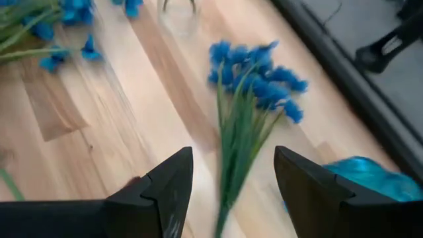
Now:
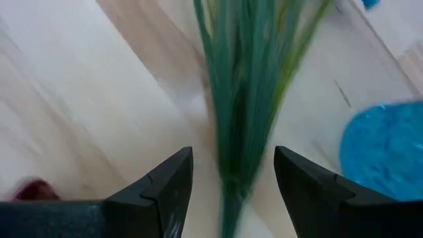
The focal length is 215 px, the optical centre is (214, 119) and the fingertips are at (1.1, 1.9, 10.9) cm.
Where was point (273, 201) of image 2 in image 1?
[245, 212]
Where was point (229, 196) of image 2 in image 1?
[222, 203]
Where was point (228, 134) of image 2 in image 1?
[226, 173]
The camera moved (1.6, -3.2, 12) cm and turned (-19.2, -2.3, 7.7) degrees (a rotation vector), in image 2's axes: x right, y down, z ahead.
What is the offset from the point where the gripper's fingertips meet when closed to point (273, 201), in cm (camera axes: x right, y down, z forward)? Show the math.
Match in image 1: (245, 212)
Lens distortion: small
With the camera's turn undone = (245, 212) rotated by (19.2, 2.3, -7.7) degrees = (258, 130)
Shift in y = 130 - 201 = -71 px
Pixels from centre = 130 - 119 = 11 px
Depth = (focal length · move down - pixels from centre · move ahead) / shift = (215 · (-3.2) - 11 · 12) / (-71) = (-688 - 132) / (-71) = -820 / (-71) = 11.5 cm
Right of the camera = (x - centre x) · depth / focal length = (273 - 214) · 11.5 / 215 = 3.2 cm
Down from the camera = (y - centre y) · depth / focal length = (201 - 119) · 11.5 / 215 = 4.4 cm
From the fingertips = (right, down, depth) - fingertips = (3.2, 4.4, 11.5) - (1.1, 1.9, 10.9) = (2.1, 2.5, 0.6) cm
Is that point where the fingertips would close? no
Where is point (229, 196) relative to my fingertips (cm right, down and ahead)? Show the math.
Match in image 1: (222, 203)
Lens distortion: small
With the camera's turn undone = (222, 203) rotated by (19.2, 2.3, -7.7) degrees = (236, 125)
Shift in y = 125 - 196 = -71 px
Pixels from centre = 125 - 119 = 6 px
Depth = (focal length · move down - pixels from centre · move ahead) / shift = (215 · (-3.2) - 6 · 12) / (-71) = (-688 - 72) / (-71) = -760 / (-71) = 10.7 cm
Right of the camera = (x - centre x) · depth / focal length = (229 - 214) · 10.7 / 215 = 0.7 cm
Down from the camera = (y - centre y) · depth / focal length = (196 - 119) · 10.7 / 215 = 3.8 cm
From the fingertips = (right, down, depth) - fingertips = (0.7, 3.8, 10.7) - (1.1, 1.9, 10.9) = (-0.4, 1.9, -0.2) cm
Is that point where the fingertips would close? maybe
